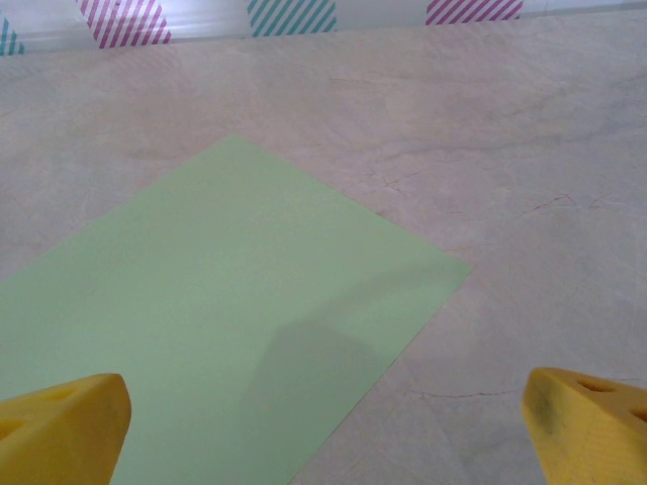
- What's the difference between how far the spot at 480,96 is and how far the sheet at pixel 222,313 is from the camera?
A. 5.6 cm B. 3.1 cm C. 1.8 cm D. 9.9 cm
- D
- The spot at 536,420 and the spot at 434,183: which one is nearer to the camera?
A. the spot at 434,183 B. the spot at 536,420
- B
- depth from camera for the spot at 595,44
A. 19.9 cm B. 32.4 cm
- B
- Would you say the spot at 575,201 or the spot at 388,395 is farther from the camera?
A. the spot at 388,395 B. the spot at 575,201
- B
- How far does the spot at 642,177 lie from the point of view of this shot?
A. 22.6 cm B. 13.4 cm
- A
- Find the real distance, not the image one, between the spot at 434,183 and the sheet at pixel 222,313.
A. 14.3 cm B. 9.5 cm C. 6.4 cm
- A
